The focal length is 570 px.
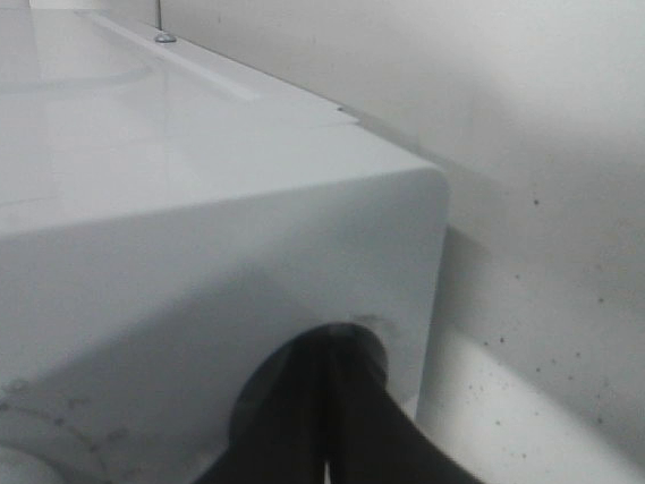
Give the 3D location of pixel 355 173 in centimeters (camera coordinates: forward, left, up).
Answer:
(9.6, -0.6, 1.2)

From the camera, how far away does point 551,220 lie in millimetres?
111

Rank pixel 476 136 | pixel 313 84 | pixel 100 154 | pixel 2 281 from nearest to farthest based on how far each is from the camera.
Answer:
pixel 2 281 < pixel 100 154 < pixel 476 136 < pixel 313 84

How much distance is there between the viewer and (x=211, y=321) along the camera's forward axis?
0.292 feet

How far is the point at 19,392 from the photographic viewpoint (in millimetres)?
76

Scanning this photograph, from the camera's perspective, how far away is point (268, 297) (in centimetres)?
9.3

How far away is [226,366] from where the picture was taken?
3.71 inches

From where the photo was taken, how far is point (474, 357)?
0.135m

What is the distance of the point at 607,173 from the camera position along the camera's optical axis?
0.099 meters

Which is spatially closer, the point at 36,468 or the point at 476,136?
the point at 36,468

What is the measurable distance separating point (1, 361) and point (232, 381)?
0.036 m

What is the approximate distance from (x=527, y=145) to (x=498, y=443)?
0.226 ft

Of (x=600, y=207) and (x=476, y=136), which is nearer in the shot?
(x=600, y=207)

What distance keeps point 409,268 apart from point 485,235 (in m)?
0.026

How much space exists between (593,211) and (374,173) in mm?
40

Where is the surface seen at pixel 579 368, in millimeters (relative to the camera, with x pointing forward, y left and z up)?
(111, -49, -24)

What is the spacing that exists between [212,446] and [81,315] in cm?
3.6

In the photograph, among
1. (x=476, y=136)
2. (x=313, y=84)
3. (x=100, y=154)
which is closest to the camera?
(x=100, y=154)

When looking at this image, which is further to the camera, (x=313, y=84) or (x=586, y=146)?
(x=313, y=84)

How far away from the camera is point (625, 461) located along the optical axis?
0.348ft

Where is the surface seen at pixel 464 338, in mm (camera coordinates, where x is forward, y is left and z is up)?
(137, -34, -23)

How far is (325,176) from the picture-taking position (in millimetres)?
94

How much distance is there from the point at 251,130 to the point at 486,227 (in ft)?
0.180
